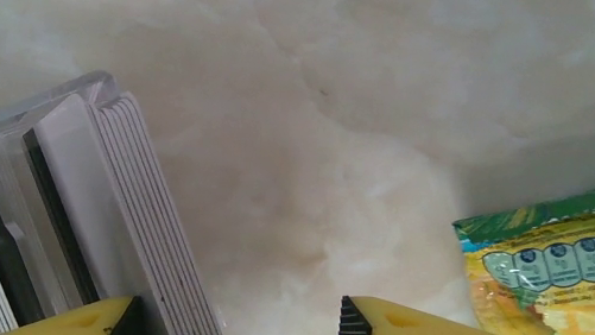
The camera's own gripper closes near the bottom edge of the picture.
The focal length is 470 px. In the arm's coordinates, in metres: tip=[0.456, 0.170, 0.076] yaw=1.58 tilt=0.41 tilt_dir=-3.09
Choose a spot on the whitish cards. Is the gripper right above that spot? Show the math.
Whitish cards: at (164, 245)
Spot straight below the gripper: (246, 239)
Error right in the picture ~ -0.015 m
Error up in the picture ~ 0.016 m
Picture right, in the arm's axes = (cos(yaw), sin(yaw)) = (cos(1.58), sin(1.58)) = (-0.009, 1.000)
Picture up, in the arm's axes = (-sin(yaw), cos(yaw)) = (-1.000, -0.009)
Move = error right * picture right + error up * picture up = -0.015 * (-0.009, 1.000) + 0.016 * (-1.000, -0.009) = (-0.016, -0.015) m
Goal = tip + move = (0.456, 0.170) + (-0.016, -0.015) = (0.440, 0.155) m
Length of the move = sqrt((-0.016)**2 + (-0.015)**2) = 0.022 m
Lined up (within 0.02 m)? 0.022 >= 0.02, so no
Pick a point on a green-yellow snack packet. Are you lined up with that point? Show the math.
Green-yellow snack packet: at (544, 269)
Spot straight below the gripper: (246, 239)
Error right in the picture ~ 0.088 m
Error up in the picture ~ -0.004 m
Picture right, in the arm's axes = (cos(yaw), sin(yaw)) = (cos(1.58), sin(1.58)) = (-0.009, 1.000)
Picture up, in the arm's axes = (-sin(yaw), cos(yaw)) = (-1.000, -0.009)
Move = error right * picture right + error up * picture up = 0.088 * (-0.009, 1.000) + (-0.004) * (-1.000, -0.009) = (0.003, 0.088) m
Goal = tip + move = (0.456, 0.170) + (0.003, 0.088) = (0.459, 0.258) m
Length of the move = sqrt(0.003**2 + 0.088**2) = 0.088 m
Lined up (within 0.02 m)? 0.088 >= 0.02, so no
